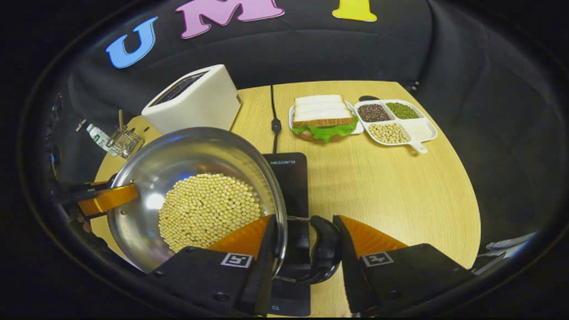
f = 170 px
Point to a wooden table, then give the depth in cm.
(392,188), 20 centimeters
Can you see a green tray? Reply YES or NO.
NO
